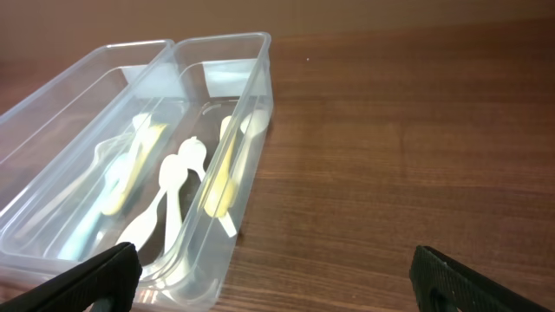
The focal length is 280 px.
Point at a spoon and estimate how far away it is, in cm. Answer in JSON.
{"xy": [192, 152], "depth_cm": 34.4}
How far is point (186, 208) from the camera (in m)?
0.293
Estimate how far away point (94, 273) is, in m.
0.072
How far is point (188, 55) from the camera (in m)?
0.391
